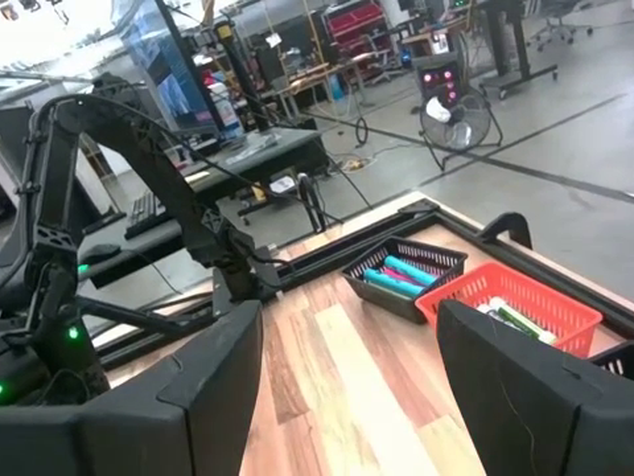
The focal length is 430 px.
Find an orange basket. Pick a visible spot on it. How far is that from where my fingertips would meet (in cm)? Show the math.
Where the fingertips would meet: pixel (350, 313), depth ≈ 10.9 cm
Orange basket: pixel (490, 282), depth ≈ 51.4 cm
Ahead = object depth - fingertip depth = 51.4 - 10.9 = 40.5 cm
Right of the fingertips ≈ 20.8 cm
Down from the fingertips ≈ 3.2 cm
Total distance = sqrt(ahead^2 + right^2 + down^2) = sqrt(40.5^2 + 20.8^2 + 3.2^2) = 45.6 cm
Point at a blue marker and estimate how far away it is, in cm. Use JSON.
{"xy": [394, 263], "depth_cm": 63.8}
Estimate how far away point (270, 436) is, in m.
0.47
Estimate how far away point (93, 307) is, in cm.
68.7
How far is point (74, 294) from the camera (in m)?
0.44
